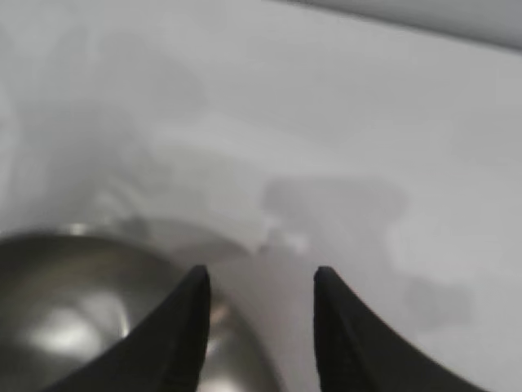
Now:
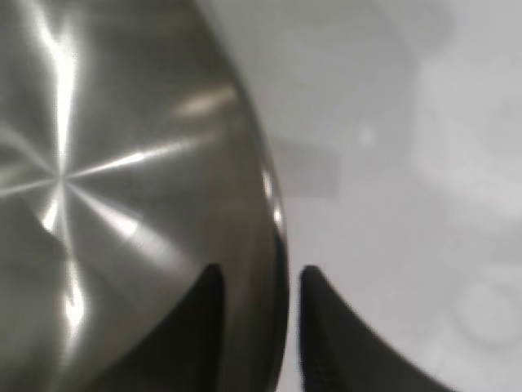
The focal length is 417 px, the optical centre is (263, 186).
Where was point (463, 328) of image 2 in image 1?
out of view
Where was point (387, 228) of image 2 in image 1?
out of view
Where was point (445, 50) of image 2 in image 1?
[417, 308]
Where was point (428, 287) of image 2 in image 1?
out of view
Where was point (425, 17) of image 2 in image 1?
[401, 285]
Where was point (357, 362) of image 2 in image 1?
on the gripper
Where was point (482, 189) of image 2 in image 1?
out of view
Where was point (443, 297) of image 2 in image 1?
out of view
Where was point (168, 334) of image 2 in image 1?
on the gripper
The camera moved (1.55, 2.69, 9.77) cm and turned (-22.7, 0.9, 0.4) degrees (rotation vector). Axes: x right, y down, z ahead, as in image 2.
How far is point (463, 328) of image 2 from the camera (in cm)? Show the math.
In image 1: out of view, so can't triangulate
Estimated depth ≈ 21.1 cm
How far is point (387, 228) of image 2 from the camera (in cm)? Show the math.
In image 1: out of view, so can't triangulate
Estimated depth ≈ 20.7 cm
